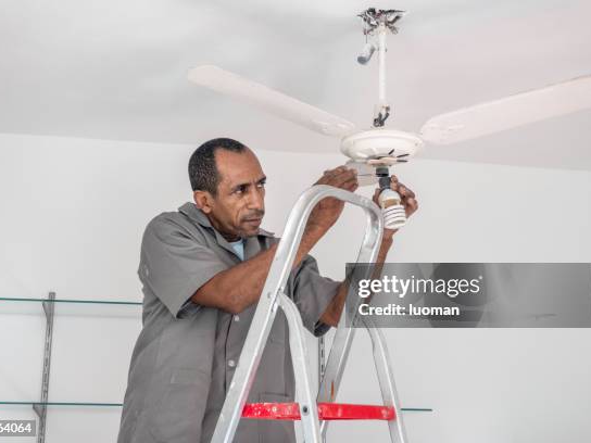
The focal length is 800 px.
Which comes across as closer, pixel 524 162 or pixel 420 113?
pixel 420 113

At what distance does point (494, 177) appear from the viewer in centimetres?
297

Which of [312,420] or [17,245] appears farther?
[17,245]

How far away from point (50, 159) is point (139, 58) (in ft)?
2.32

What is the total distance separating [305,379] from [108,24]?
45.4 inches

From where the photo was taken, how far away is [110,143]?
2.73 meters

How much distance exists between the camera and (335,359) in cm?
149

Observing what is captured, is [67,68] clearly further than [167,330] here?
Yes

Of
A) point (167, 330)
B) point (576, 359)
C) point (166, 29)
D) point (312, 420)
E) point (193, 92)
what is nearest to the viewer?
point (312, 420)

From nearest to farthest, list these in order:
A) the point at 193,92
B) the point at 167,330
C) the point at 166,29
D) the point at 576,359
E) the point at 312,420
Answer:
1. the point at 312,420
2. the point at 167,330
3. the point at 166,29
4. the point at 193,92
5. the point at 576,359

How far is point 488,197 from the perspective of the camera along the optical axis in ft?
9.69

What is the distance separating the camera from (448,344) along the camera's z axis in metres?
2.78

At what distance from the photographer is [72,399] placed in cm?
244

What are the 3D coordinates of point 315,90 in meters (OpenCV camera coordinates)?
(0.06, -0.38, 2.32)

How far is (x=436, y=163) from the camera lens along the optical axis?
9.63ft

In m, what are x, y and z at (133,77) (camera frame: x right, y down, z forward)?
(-0.46, -0.41, 2.25)

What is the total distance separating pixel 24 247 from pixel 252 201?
1.24 metres

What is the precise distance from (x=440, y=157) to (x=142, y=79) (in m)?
1.17

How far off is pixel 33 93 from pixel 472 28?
1.27 meters

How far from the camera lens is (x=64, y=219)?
262 cm

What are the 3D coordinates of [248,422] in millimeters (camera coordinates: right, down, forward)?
(-91, 389, 1545)

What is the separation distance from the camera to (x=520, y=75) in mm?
2227

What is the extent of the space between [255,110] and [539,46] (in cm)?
86
